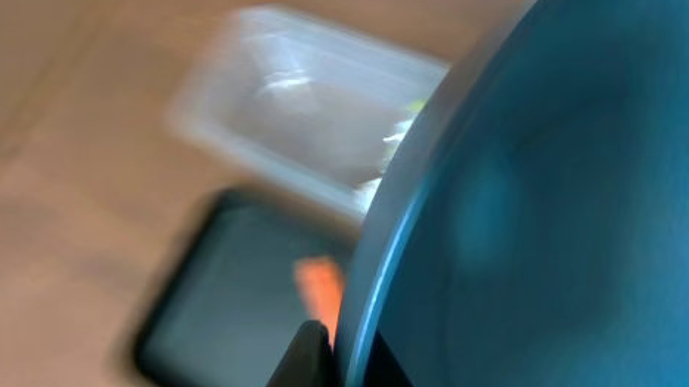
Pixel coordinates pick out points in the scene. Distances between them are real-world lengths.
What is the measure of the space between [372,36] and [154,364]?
39.6 cm

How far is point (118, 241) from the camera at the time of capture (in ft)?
1.605

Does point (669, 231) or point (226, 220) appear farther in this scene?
point (226, 220)

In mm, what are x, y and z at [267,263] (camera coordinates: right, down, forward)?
(-73, 66, 458)

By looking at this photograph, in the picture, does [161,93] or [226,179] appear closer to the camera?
[226,179]

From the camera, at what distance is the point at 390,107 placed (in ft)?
1.583

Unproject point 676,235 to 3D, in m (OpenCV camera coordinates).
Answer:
(0.092, 0.012, 0.134)

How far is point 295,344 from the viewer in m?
0.080

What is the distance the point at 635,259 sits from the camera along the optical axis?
0.435 feet

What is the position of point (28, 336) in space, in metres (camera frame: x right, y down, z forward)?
(-0.315, 0.142, 0.475)

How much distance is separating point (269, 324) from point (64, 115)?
1.139 feet

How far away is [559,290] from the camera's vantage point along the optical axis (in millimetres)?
128

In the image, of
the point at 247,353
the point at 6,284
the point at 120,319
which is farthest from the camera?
the point at 6,284

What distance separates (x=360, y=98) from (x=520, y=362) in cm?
39.6

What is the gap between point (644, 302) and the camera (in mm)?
137

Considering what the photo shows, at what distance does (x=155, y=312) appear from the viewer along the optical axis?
0.459 meters

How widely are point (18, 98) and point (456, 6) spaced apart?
51.1cm

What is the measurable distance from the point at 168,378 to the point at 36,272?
190 millimetres

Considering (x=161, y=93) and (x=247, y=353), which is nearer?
(x=247, y=353)

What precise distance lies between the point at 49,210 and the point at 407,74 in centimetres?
40.7

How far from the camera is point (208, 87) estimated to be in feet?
1.679

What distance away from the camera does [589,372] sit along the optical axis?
0.446 ft

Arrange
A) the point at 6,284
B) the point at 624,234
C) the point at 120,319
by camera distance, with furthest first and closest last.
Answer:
the point at 6,284 → the point at 120,319 → the point at 624,234
